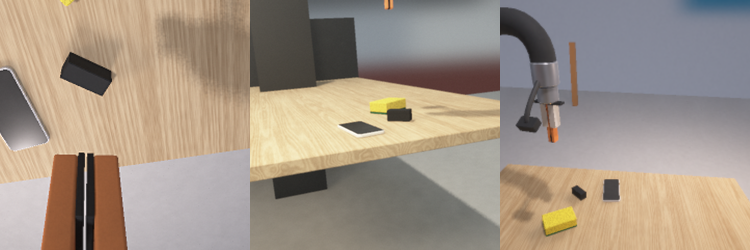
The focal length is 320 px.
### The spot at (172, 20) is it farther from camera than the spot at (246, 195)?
Nope.

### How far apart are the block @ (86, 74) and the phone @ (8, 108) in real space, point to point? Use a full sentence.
The distance separating the block @ (86, 74) and the phone @ (8, 108) is roughly 0.5 feet.

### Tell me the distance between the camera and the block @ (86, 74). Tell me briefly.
The scene depth at the block @ (86, 74) is 1.3 feet.

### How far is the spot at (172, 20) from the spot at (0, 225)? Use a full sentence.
The real-world distance between the spot at (172, 20) and the spot at (0, 225) is approximately 5.7 feet.

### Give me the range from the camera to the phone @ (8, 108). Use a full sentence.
The camera's distance to the phone @ (8, 108) comes out to 1.5 feet.

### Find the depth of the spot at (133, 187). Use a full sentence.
In this image, the depth of the spot at (133, 187) is roughly 5.5 feet.

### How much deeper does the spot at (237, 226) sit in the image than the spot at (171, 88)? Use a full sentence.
With the spot at (171, 88) set to zero depth, the spot at (237, 226) sits at 4.7 feet.

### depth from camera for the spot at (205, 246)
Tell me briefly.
The spot at (205, 246) is at a depth of 6.6 feet.

